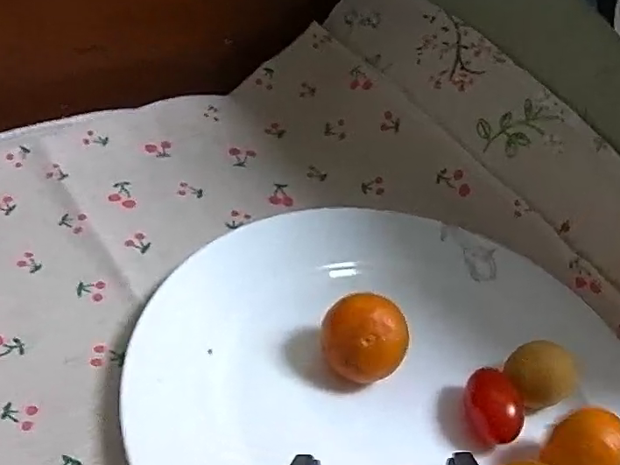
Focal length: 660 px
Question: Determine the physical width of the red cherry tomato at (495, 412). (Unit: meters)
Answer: 0.021

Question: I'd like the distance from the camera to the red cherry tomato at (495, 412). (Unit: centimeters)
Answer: 22.3

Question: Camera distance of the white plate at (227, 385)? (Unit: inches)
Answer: 8.6

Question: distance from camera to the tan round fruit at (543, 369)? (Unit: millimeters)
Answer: 234

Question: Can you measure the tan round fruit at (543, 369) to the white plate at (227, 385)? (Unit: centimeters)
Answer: 11.3

